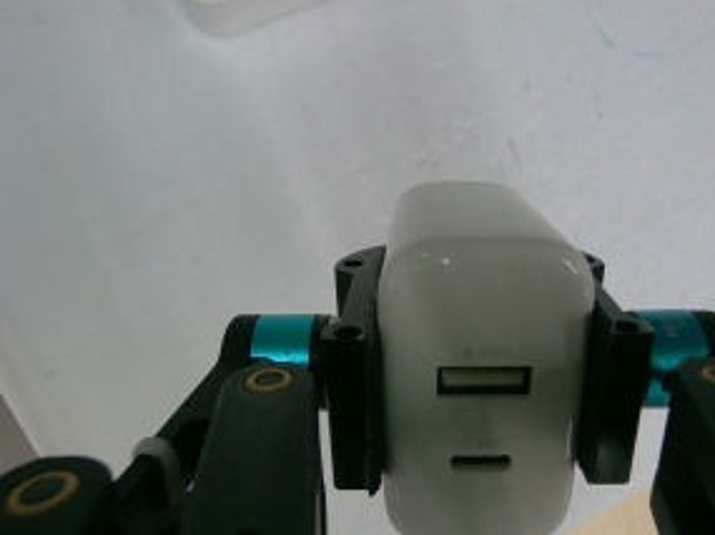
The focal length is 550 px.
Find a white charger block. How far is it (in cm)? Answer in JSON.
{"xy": [487, 290], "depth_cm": 8.3}
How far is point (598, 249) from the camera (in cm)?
26.8
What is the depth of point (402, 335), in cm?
8.5
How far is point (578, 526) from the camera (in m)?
0.278
